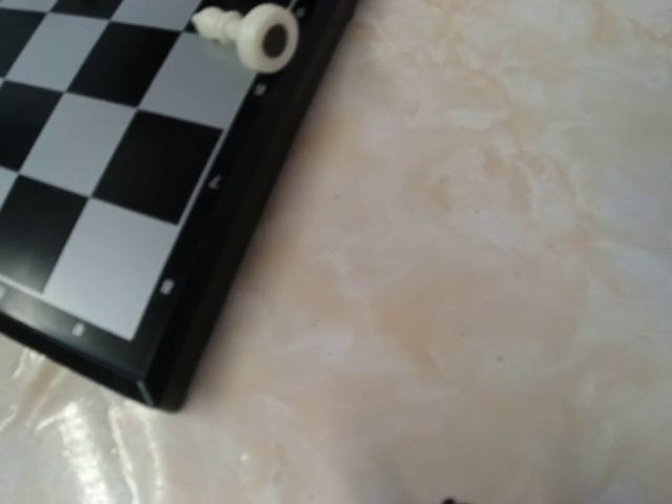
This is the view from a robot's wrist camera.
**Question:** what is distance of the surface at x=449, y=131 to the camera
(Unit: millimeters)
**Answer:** Around 159 mm

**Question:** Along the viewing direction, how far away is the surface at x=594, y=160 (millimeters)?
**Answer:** Around 150 mm

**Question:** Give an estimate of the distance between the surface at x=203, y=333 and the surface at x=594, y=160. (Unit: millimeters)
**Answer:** Around 124 mm

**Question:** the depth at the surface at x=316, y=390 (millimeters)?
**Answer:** Around 139 mm

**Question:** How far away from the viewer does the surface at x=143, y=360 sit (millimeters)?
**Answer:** Around 130 mm

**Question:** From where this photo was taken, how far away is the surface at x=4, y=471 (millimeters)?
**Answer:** Around 141 mm

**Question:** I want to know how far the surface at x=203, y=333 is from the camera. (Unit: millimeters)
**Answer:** Around 142 mm

